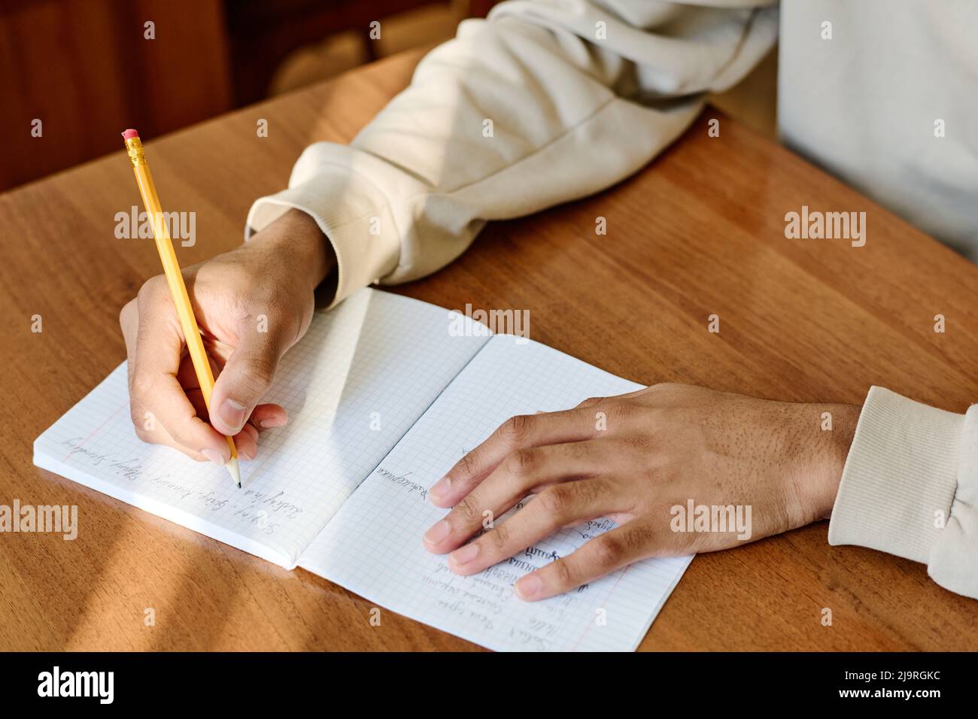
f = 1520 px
Operator: What's the real length of the yellow pencil, longest dimension?
a) 33.3cm
b) 17.7cm
c) 9.4cm
Robot: b) 17.7cm
Operator: Measure the width of the ribbed cuff @ <897, 477> from the image.
a) 6.9cm
b) 3.2cm
Robot: a) 6.9cm
Operator: Could you tell me how long the open notebook is in the real world?
a) 7.4cm
b) 30.3cm
c) 14.9cm
Robot: b) 30.3cm
